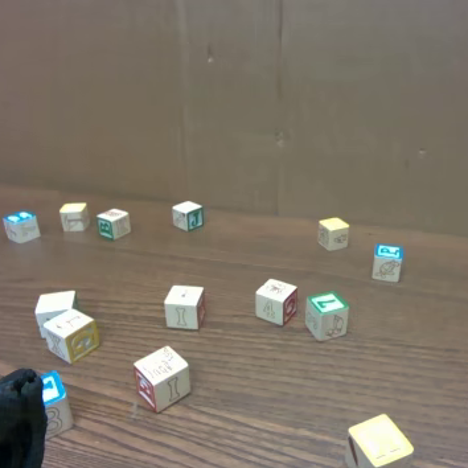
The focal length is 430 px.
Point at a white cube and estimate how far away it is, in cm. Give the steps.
Pixel: (163, 381)
Opposite edges: (139, 392), (186, 362)
Apparent span = √((186 - 139)² + (392 - 362)²) = 56 px
Physical span ≈ 4.1 cm
Distance from the camera = focal length × physical span / apparent span = 430 × 4.1 / 56 = 31.5 cm
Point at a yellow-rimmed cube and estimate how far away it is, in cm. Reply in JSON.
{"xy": [333, 229], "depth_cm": 53.0}
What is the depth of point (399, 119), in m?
0.55
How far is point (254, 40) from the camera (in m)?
0.55
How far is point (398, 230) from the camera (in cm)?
59.8
